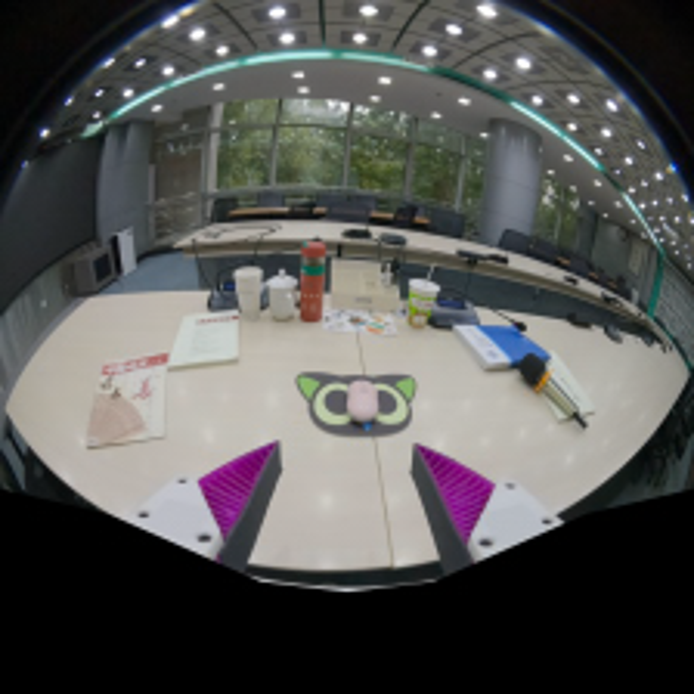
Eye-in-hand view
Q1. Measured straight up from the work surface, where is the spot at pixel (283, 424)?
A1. Its height is 0.0 centimetres.

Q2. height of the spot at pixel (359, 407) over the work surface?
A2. Its height is 2.9 centimetres.

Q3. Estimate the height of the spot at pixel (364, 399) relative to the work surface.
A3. It's 3.3 centimetres up.

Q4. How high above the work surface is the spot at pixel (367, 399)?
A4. It's 3.2 centimetres up.

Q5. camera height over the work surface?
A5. The camera is at 37.7 centimetres.

